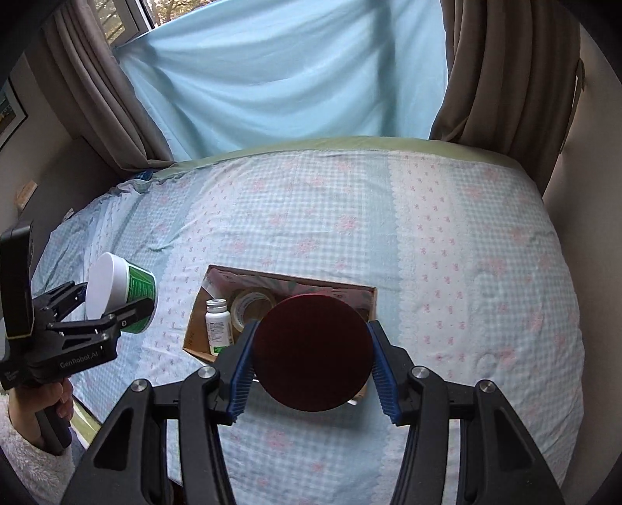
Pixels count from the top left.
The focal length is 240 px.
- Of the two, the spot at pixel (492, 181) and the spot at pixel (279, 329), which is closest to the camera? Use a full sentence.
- Between the spot at pixel (492, 181) and the spot at pixel (279, 329), the one more in the foreground is the spot at pixel (279, 329).
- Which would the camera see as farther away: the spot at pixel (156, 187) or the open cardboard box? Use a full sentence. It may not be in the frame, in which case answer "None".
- Of the spot at pixel (156, 187) and the open cardboard box, the one sitting further away is the spot at pixel (156, 187).
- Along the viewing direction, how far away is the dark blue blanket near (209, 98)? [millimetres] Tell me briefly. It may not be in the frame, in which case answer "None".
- None
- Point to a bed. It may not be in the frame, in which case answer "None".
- (466, 253)
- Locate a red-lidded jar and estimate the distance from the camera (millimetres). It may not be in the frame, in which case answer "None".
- (313, 351), 87 millimetres
